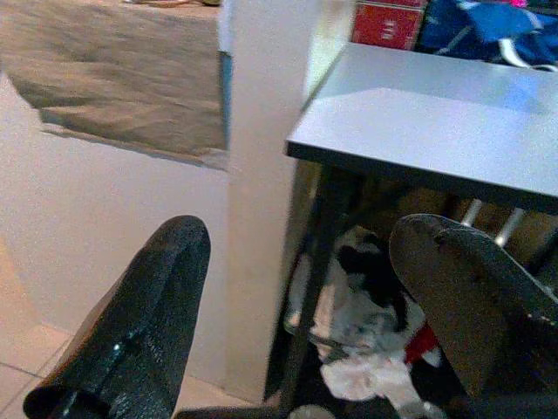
1. What is the depth value of point (233, 54) in millimetres?
423
2. How far is point (296, 333) from where the picture was taken in millimetres?
571
3. How far does point (201, 224) lie from the point of view of this shot in millimetres?
99
4. Has point (460, 134) got more than 960 millimeters of space between it and the camera? Write 1 for yes and 0 for no.
0
5. Along the viewing direction, how far away is point (349, 311) in millimetres?
746
6. Depth reading at point (27, 79) in millimetres?
501
7. How far is point (421, 373) from where the picture was taken in millimetres?
706
